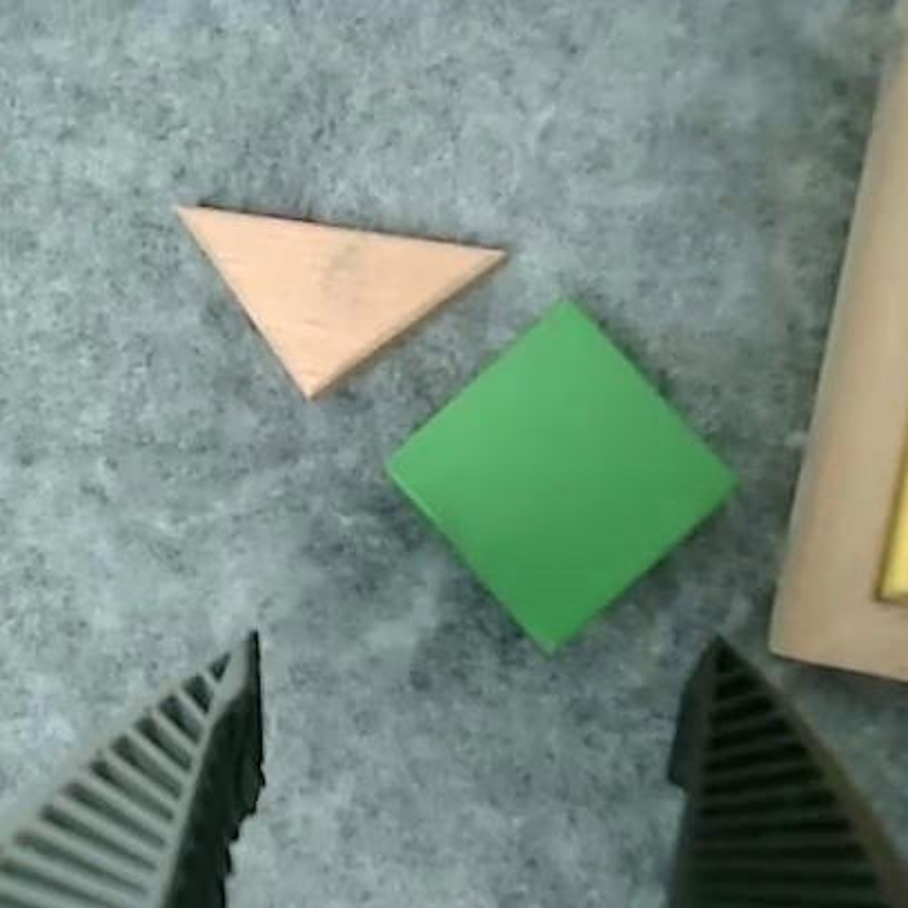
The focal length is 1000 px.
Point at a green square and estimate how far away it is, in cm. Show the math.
Position in the image: (561, 468)
Endpoints: (473, 382), (646, 571)
Apparent size = sqrt((646 - 473)^2 + (571 - 382)^2) = 256 px
True size ≈ 3.6 cm
Distance = focal length * true size / apparent size = 1000 * 3.6 / 256 = 14.1 cm
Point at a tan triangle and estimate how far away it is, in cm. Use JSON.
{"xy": [332, 288], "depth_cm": 14.8}
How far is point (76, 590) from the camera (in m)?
0.159
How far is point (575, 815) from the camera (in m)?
0.148
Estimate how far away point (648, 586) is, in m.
0.150
